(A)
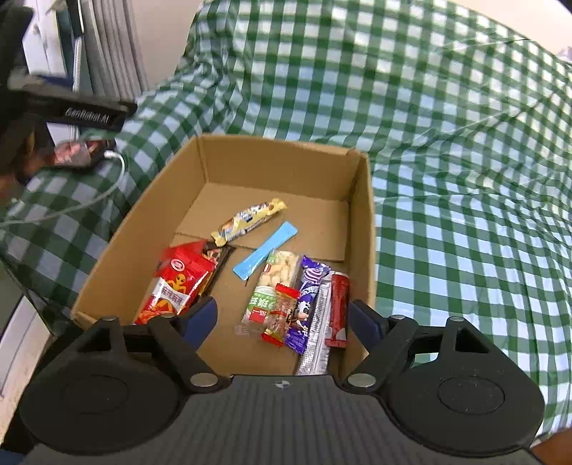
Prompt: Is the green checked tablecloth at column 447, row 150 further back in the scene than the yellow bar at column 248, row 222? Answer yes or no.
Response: yes

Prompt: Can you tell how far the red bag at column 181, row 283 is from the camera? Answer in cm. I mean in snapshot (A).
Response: 31 cm

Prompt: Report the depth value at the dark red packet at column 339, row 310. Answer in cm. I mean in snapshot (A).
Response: 30 cm

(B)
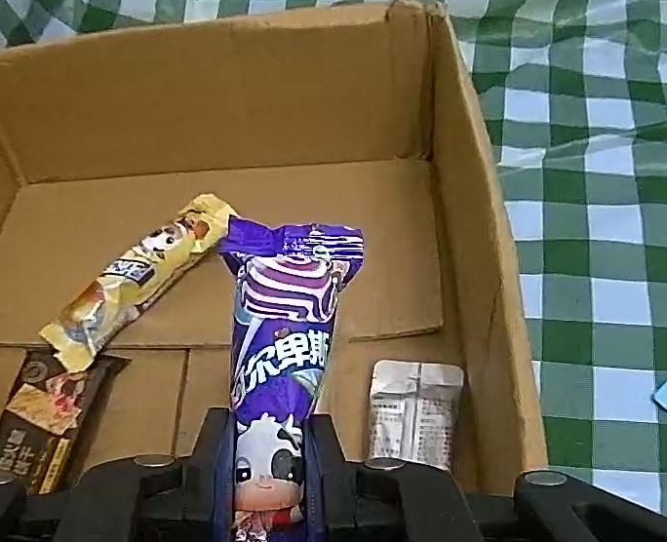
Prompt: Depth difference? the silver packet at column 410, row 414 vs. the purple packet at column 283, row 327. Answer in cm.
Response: 15 cm

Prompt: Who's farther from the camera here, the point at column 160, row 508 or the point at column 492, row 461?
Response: the point at column 492, row 461

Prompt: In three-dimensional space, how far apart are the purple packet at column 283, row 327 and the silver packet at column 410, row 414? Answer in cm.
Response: 16 cm

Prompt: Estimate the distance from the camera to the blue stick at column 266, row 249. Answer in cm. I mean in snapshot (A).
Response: 38 cm

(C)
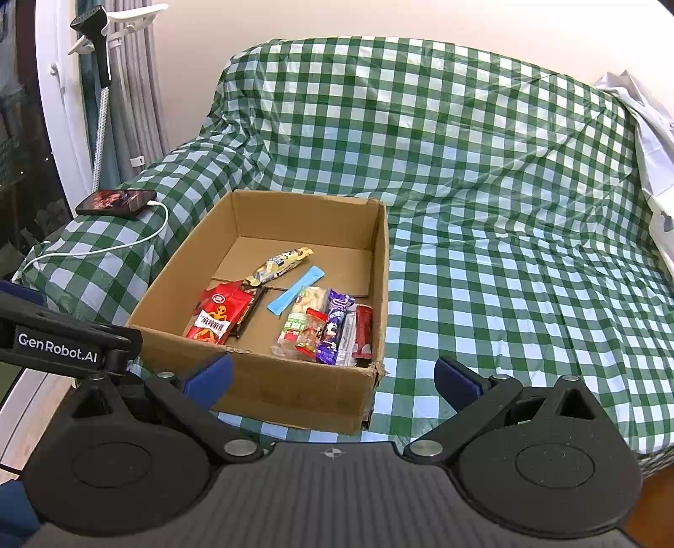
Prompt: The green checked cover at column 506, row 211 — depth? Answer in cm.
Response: 69 cm

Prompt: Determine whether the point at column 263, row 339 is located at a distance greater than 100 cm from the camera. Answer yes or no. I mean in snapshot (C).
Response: no

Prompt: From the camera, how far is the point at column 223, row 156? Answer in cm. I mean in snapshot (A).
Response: 44 cm

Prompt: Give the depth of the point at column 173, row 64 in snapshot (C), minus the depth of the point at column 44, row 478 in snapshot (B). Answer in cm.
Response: 54 cm

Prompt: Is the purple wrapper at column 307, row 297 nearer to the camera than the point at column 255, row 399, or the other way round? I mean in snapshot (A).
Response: the point at column 255, row 399

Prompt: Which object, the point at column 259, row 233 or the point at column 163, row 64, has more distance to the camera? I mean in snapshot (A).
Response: the point at column 163, row 64

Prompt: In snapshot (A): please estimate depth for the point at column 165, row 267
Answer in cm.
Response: 32 cm

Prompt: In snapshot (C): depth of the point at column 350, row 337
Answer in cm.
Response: 40 cm

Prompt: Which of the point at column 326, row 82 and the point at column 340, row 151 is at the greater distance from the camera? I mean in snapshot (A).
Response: the point at column 326, row 82

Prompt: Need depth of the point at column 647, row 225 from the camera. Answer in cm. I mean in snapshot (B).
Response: 41 cm

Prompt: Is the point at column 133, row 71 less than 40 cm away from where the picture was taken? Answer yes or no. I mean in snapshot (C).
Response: no

